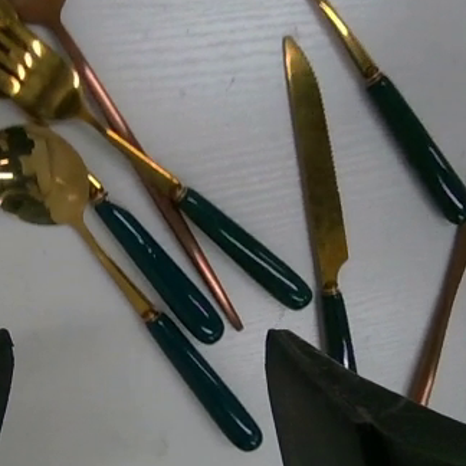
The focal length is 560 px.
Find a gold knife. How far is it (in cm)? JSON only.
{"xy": [311, 128], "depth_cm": 24.9}
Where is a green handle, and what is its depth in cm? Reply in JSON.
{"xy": [426, 157], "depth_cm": 25.6}
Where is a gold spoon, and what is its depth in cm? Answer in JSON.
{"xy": [32, 174], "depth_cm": 22.5}
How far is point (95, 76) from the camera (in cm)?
22.7
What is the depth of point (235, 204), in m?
0.253
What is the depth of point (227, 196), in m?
0.252
